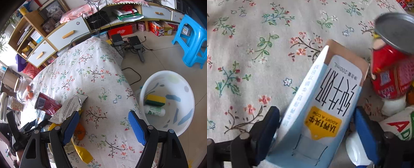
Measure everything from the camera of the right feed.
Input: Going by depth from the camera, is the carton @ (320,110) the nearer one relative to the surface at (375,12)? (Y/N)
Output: Y
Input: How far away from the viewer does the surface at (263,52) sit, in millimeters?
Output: 148 mm
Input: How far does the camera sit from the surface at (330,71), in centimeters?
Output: 11 cm
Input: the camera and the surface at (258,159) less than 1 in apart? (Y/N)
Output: N
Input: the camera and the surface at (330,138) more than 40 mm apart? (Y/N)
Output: Y
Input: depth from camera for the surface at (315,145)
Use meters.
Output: 0.09 m
